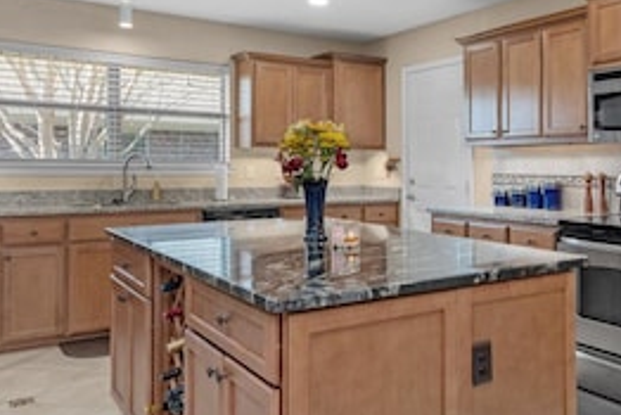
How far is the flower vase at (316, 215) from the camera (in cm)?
257.8
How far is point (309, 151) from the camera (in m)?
2.47
